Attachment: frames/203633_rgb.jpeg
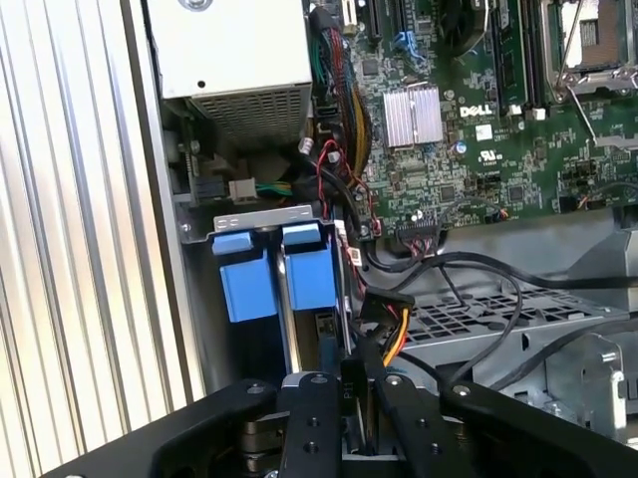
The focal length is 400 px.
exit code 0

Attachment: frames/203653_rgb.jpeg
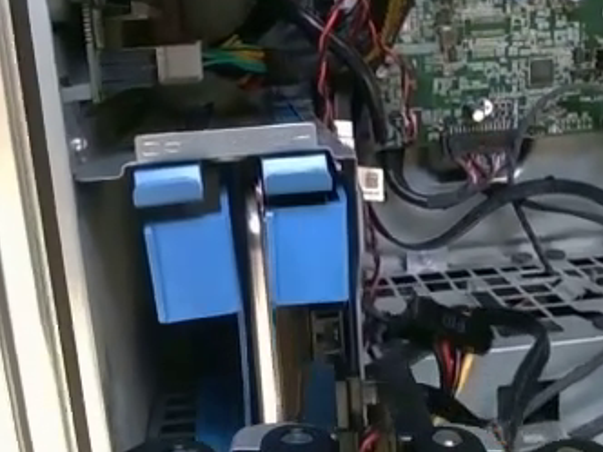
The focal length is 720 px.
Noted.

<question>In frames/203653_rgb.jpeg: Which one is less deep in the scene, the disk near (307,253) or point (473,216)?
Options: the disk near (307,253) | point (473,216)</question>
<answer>the disk near (307,253)</answer>
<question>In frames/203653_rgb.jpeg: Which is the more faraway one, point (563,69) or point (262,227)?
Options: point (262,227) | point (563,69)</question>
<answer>point (563,69)</answer>
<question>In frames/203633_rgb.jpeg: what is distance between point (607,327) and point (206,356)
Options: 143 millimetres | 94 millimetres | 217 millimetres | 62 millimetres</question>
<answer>217 millimetres</answer>
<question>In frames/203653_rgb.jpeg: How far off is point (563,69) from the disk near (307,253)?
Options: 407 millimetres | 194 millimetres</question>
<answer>194 millimetres</answer>
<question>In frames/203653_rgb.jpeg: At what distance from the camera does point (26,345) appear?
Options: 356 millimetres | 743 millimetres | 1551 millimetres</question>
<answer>356 millimetres</answer>
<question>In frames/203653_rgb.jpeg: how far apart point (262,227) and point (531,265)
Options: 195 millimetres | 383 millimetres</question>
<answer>195 millimetres</answer>
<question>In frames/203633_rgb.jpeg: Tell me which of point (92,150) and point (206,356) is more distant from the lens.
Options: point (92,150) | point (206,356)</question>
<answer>point (92,150)</answer>
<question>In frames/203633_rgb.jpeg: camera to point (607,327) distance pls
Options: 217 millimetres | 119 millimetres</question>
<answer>217 millimetres</answer>
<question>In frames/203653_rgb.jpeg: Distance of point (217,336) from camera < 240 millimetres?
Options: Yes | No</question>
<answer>No</answer>
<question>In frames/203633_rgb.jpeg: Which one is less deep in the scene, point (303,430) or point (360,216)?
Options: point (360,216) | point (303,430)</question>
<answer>point (303,430)</answer>
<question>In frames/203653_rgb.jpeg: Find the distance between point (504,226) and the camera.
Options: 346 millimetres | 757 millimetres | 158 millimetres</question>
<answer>346 millimetres</answer>
